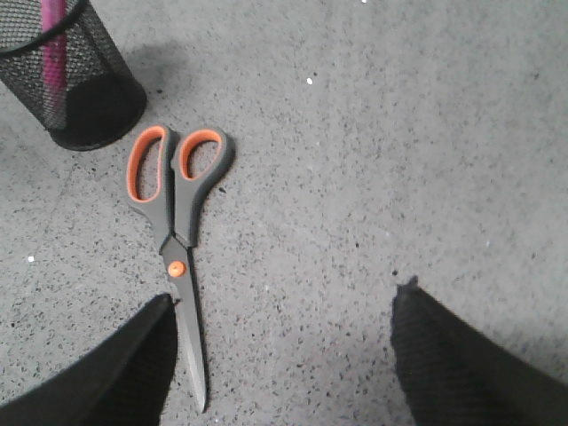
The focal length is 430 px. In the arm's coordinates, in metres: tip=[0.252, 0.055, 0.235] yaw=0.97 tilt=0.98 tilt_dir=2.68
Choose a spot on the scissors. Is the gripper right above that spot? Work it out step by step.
Scissors: pixel (173, 223)
Spot straight below the gripper: (342, 404)
Error right in the image ≈ -0.097 m
Error up in the image ≈ 0.112 m
Image right, in the arm's axes = (cos(yaw), sin(yaw)) = (cos(0.97), sin(0.97)) = (0.565, 0.825)
Image up, in the arm's axes = (-sin(yaw), cos(yaw)) = (-0.825, 0.565)
Move = error right × image right + error up × image up = -0.097 × (0.565, 0.825) + 0.112 × (-0.825, 0.565) = (-0.147, -0.017) m
New position = tip + move = (0.252, 0.055) + (-0.147, -0.017) = (0.105, 0.038) m
Distance to move = √((-0.147)² + (-0.017)²) = 0.148 m
Lined up (within 0.02 m)? 0.148 ≥ 0.02, so no
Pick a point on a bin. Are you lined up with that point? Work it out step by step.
Bin: pixel (90, 98)
Spot straight below the gripper: (342, 404)
Error right in the image ≈ -0.158 m
Error up in the image ≈ 0.208 m
Image right, in the arm's axes = (cos(yaw), sin(yaw)) = (cos(0.97), sin(0.97)) = (0.565, 0.825)
Image up, in the arm's axes = (-sin(yaw), cos(yaw)) = (-0.825, 0.565)
Move = error right × image right + error up × image up = -0.158 × (0.565, 0.825) + 0.208 × (-0.825, 0.565) = (-0.261, -0.013) m
New position = tip + move = (0.252, 0.055) + (-0.261, -0.013) = (-0.009, 0.042) m
Distance to move = √((-0.261)² + (-0.013)²) = 0.261 m
Lined up (within 0.02 m)? 0.261 ≥ 0.02, so no
